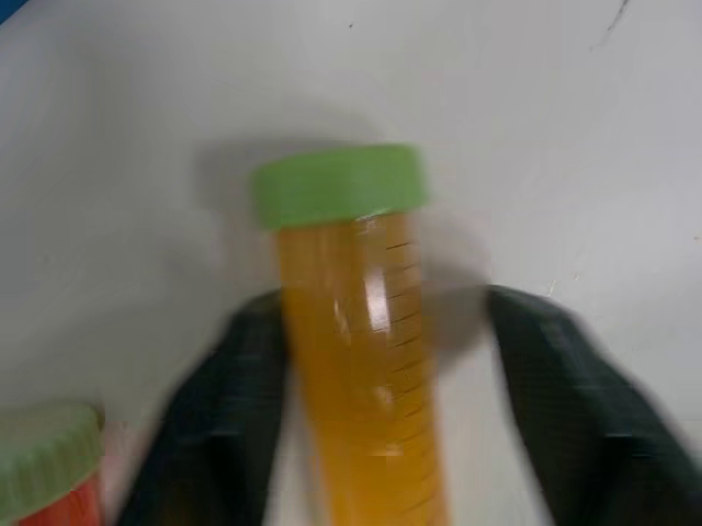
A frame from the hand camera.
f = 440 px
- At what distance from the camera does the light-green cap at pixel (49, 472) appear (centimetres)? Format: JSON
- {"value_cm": 9}
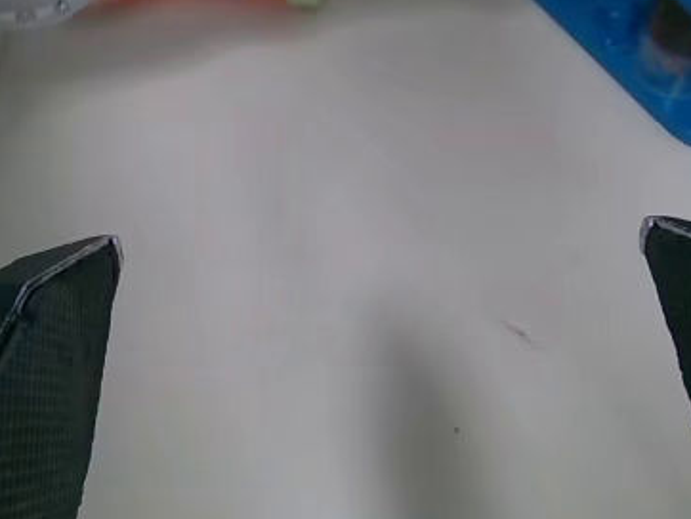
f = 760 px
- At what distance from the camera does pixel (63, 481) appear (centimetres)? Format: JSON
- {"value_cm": 8}
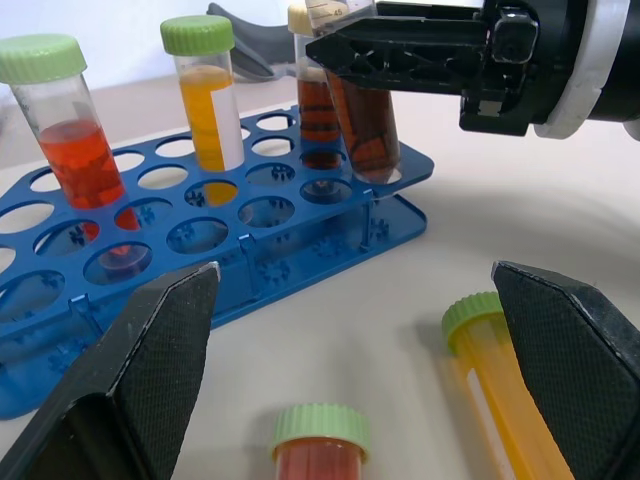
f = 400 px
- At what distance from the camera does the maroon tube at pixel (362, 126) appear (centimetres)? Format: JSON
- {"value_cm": 19}
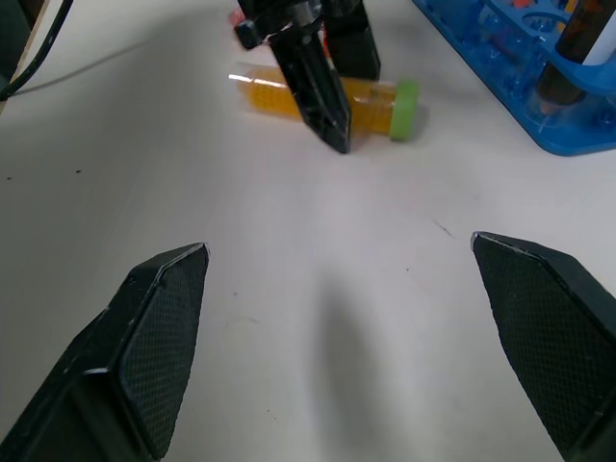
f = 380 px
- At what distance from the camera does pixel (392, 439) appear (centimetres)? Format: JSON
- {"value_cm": 13}
